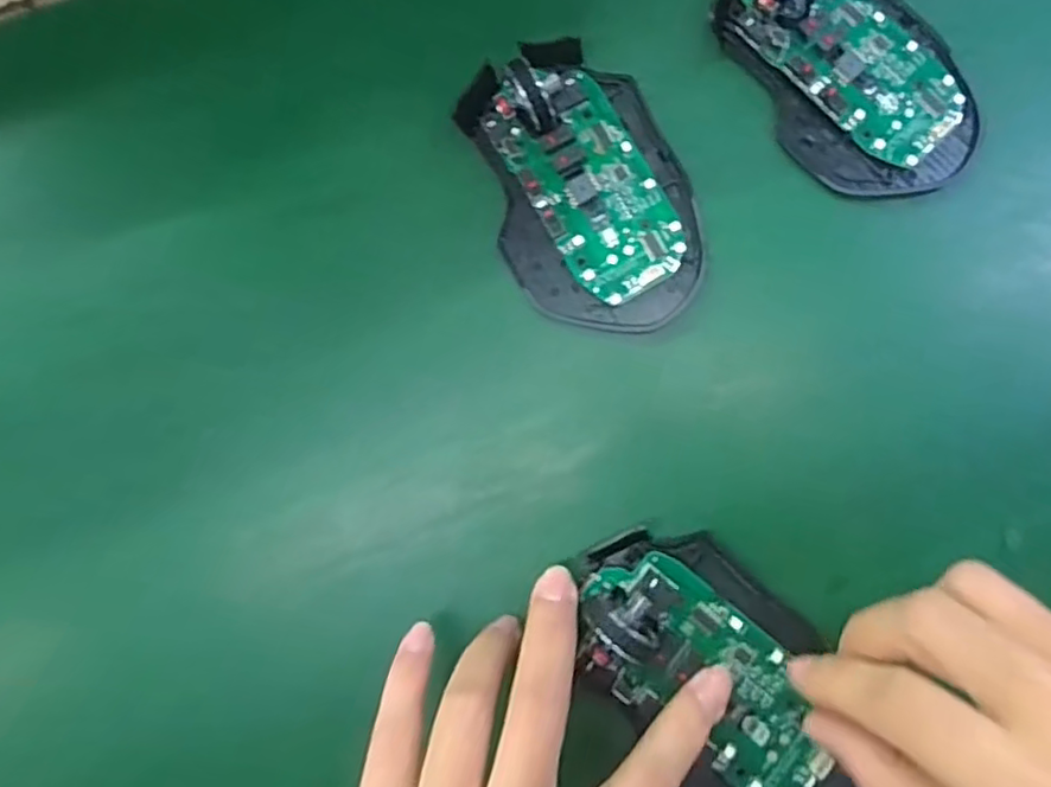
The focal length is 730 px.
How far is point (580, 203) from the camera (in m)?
0.26
